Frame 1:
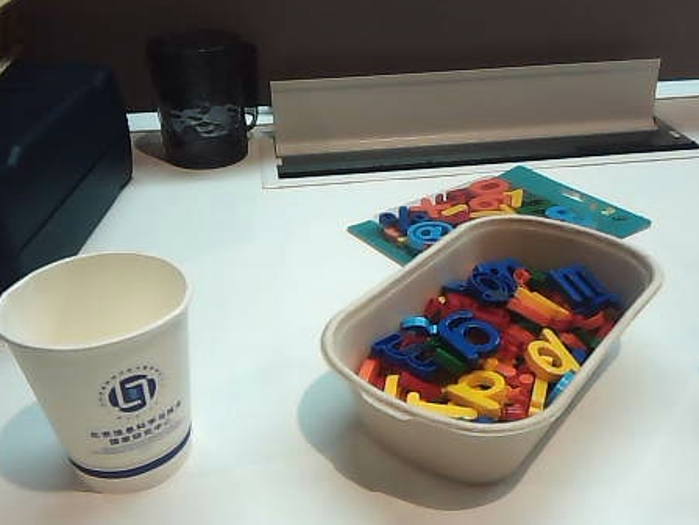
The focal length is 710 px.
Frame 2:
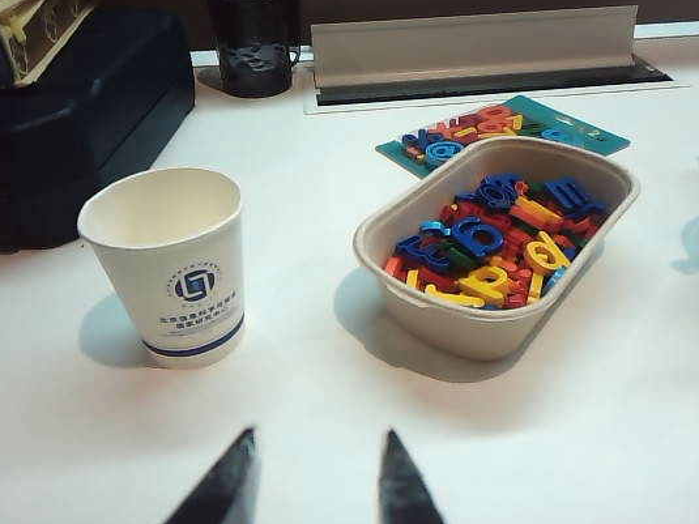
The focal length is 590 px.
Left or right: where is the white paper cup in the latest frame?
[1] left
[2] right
[1]

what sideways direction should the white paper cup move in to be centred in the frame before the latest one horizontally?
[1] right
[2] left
[1]

